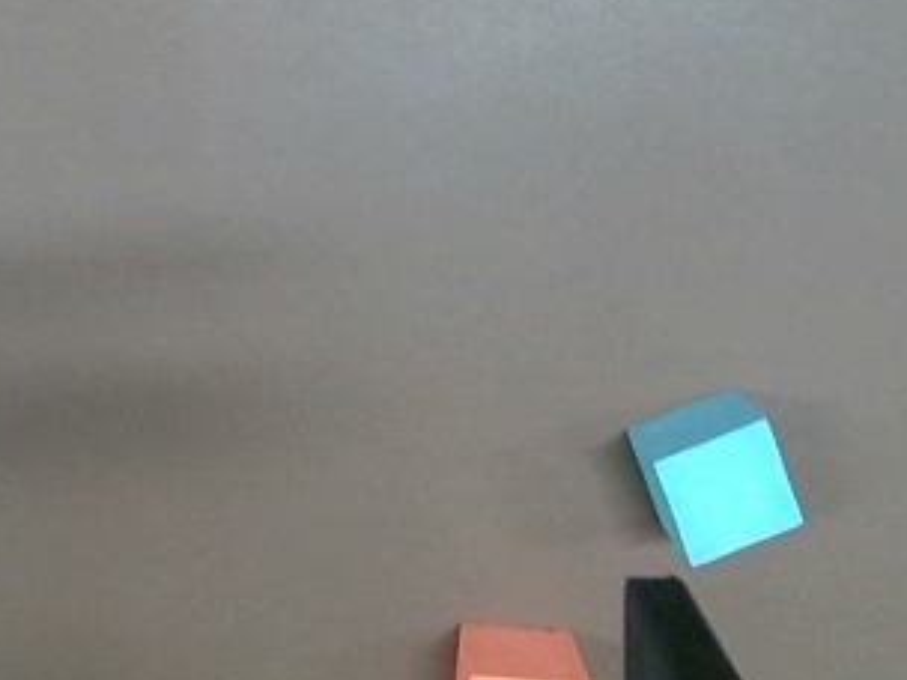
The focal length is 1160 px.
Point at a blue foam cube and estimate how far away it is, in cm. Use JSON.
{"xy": [711, 466], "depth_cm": 57.6}
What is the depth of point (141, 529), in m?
0.626
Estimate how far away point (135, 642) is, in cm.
63.1
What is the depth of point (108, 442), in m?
0.621
